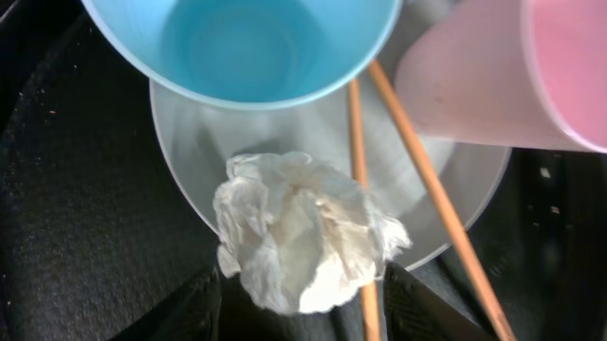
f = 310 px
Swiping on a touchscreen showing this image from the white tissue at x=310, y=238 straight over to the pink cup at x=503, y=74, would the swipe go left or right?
right
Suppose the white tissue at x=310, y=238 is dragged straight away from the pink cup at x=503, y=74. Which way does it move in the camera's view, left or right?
left
